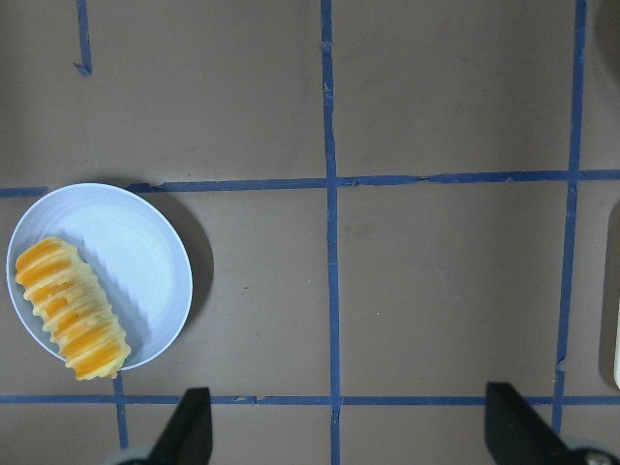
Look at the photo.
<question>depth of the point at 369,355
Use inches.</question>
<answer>Approximately 19.2 in.</answer>
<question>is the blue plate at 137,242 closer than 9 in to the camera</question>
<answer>No.</answer>
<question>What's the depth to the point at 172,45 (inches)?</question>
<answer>Approximately 17.6 in.</answer>
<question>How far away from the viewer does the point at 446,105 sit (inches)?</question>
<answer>Approximately 17.3 in.</answer>
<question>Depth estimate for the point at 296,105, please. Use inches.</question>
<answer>Approximately 17.7 in.</answer>
